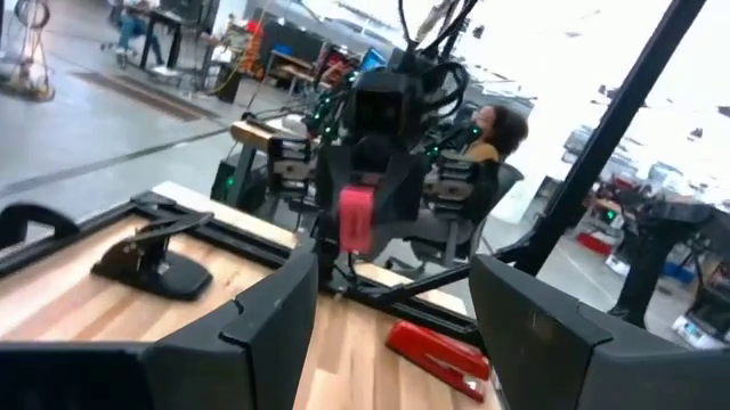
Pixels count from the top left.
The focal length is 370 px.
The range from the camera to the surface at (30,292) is 45.0 cm.
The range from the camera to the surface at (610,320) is 6.7 cm.
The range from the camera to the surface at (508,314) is 8.4 cm.
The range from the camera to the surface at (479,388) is 60.2 cm.
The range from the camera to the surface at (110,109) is 371.8 cm.
